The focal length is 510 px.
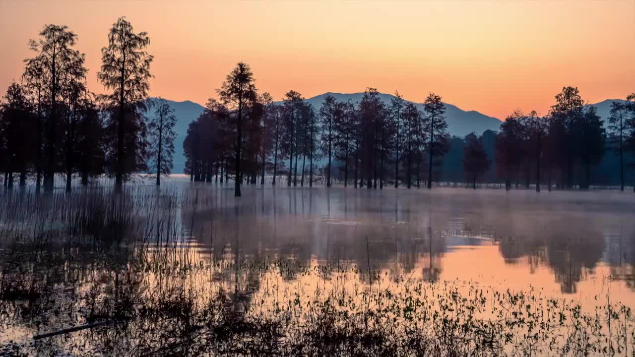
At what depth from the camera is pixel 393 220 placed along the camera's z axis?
2864 cm

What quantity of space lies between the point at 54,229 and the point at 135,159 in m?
40.1

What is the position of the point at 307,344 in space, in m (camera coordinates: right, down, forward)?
(-0.15, 2.46, 7.61)

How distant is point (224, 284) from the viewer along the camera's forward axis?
11.6m

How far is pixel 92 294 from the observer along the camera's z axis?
9.87 metres

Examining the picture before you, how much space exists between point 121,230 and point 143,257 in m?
4.48

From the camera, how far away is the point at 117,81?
45.6m

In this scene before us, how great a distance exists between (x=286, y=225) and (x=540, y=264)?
1319cm

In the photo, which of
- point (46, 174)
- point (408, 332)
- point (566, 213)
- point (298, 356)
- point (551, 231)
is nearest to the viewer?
point (298, 356)

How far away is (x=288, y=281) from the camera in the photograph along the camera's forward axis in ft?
39.8

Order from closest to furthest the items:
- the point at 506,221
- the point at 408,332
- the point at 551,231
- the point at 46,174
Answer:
the point at 408,332 → the point at 551,231 → the point at 506,221 → the point at 46,174

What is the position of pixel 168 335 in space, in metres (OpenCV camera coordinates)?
(-2.26, 2.39, 7.77)

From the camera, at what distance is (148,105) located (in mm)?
47594

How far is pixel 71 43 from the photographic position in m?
43.2

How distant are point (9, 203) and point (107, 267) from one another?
1478cm

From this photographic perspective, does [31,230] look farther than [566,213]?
No

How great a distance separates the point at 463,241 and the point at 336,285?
10.5m

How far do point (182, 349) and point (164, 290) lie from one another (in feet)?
12.3

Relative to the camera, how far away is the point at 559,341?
816 cm

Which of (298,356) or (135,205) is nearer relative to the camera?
(298,356)

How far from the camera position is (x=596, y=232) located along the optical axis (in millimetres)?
24531

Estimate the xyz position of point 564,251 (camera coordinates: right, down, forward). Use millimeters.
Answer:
(8775, 2597, 18172)

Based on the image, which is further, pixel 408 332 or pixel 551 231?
pixel 551 231
